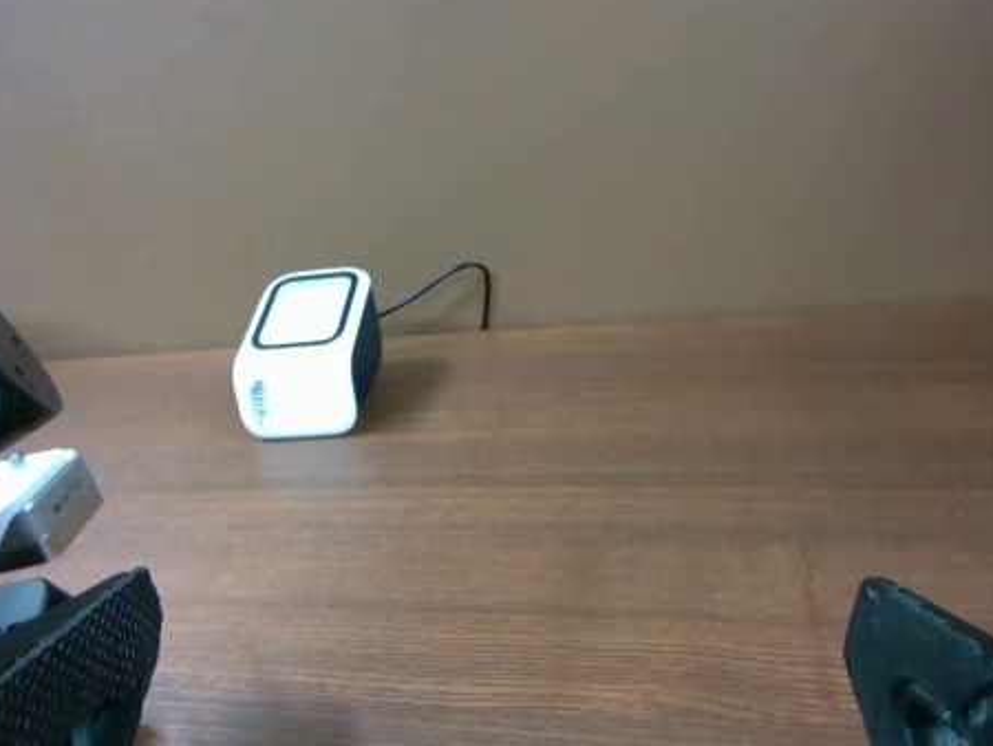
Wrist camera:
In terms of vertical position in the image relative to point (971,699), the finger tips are further up.
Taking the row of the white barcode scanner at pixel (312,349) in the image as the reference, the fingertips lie below it.
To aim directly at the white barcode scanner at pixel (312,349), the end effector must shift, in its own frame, down.
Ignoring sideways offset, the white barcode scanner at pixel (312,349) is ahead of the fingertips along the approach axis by 38.5 cm.
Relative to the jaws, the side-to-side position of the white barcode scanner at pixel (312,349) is 13.7 cm left.
